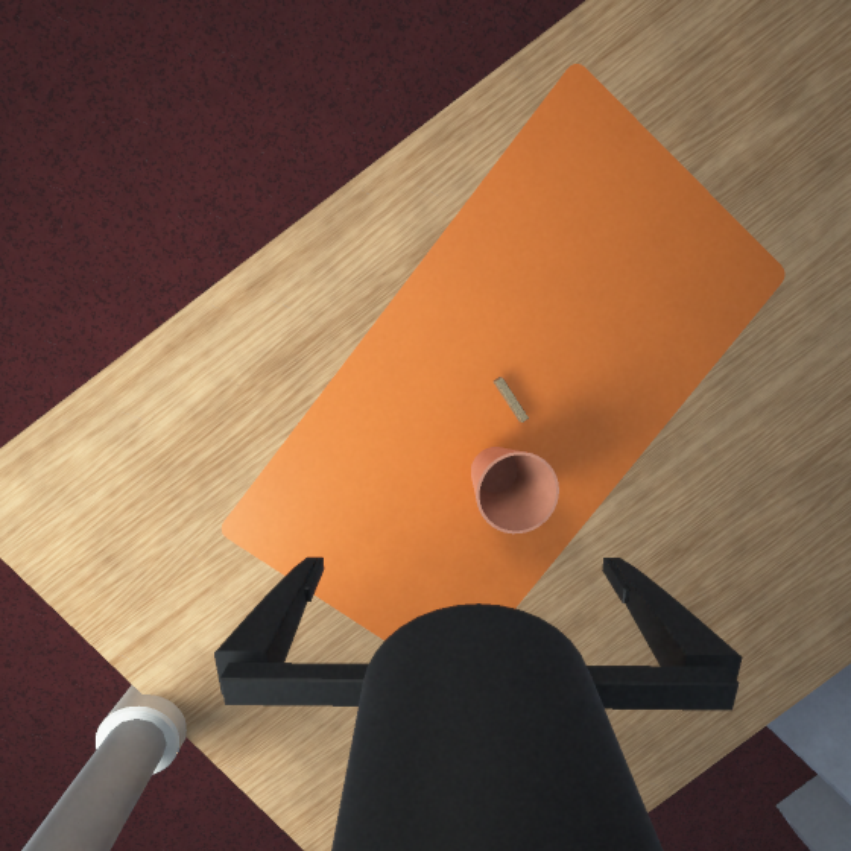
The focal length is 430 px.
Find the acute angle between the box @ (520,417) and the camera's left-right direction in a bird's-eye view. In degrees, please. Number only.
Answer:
55
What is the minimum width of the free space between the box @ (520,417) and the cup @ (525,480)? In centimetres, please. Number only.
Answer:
3.3
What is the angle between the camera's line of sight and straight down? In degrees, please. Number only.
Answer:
10
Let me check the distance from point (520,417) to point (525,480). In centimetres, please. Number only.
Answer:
7.1
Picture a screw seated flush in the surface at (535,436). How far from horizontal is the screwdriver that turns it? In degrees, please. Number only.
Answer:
90
